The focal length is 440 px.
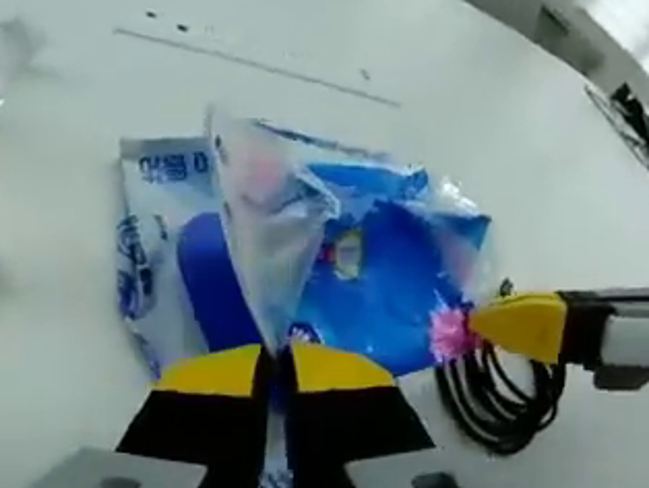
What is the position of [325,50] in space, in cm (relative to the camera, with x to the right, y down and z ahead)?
(0.4, -20.5, 43.5)

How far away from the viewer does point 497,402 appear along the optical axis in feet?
0.866

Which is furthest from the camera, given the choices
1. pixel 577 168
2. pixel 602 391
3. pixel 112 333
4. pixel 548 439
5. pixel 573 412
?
pixel 577 168

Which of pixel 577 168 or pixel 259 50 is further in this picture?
pixel 577 168

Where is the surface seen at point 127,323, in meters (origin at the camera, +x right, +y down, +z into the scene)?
(-0.092, 0.041, 0.192)

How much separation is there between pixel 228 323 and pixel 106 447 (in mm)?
85

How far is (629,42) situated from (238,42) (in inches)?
101.41

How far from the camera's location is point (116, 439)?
16.3cm

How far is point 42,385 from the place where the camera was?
0.157 meters

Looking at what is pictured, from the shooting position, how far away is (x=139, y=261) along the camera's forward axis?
0.203 metres

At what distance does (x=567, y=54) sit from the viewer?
6.208 feet

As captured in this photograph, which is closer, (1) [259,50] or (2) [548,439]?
(2) [548,439]

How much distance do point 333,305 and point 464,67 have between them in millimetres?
589

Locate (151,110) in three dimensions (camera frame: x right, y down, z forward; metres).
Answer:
(-0.118, -0.089, 0.272)

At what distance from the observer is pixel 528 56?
3.126 ft

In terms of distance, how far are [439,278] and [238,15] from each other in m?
0.346

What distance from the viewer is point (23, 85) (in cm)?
22.5

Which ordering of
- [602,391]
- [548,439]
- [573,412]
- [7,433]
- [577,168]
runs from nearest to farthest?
[7,433], [548,439], [573,412], [602,391], [577,168]

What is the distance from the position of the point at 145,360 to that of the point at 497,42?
3.170 feet

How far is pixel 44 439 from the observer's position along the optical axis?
0.146 m

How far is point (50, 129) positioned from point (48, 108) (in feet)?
0.061

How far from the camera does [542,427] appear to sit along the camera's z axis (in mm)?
270
